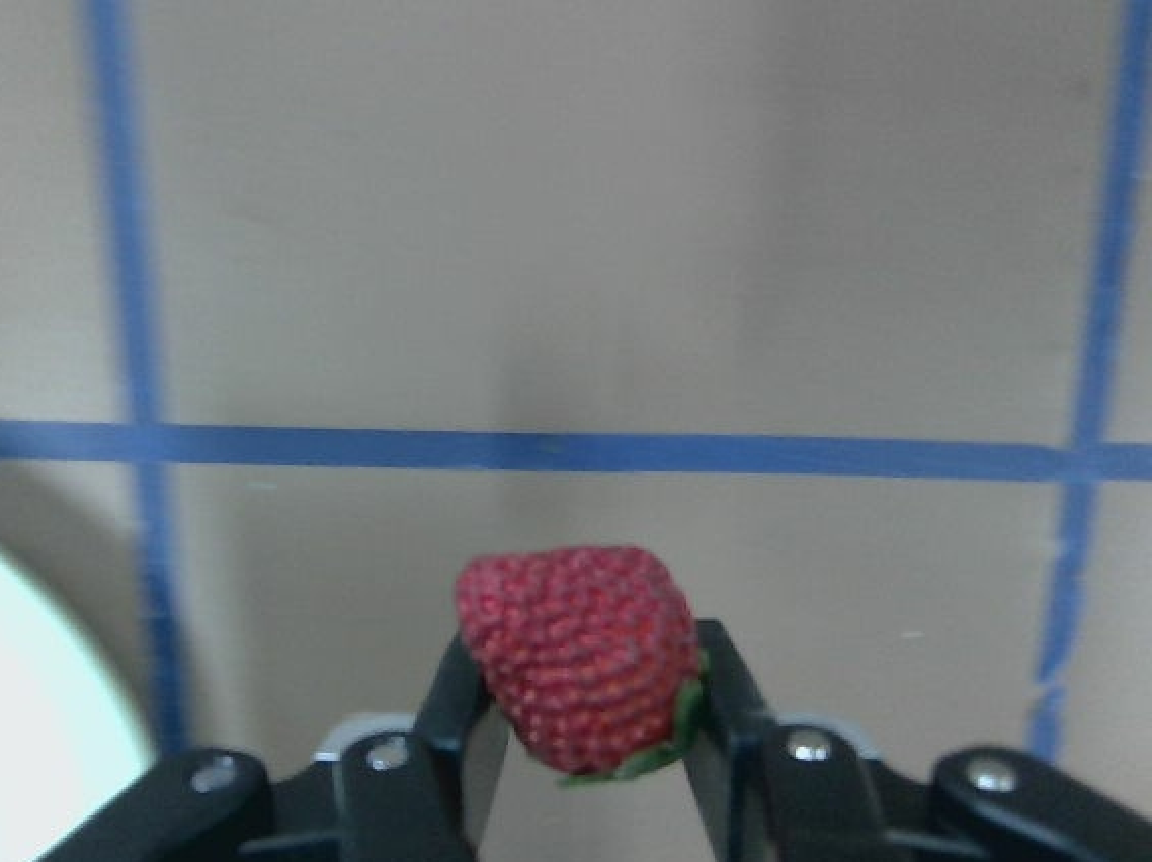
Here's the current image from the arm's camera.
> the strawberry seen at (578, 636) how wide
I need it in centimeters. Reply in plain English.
Something like 3.1 cm.
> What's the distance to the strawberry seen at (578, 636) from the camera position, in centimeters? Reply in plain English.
That's 13.0 cm.
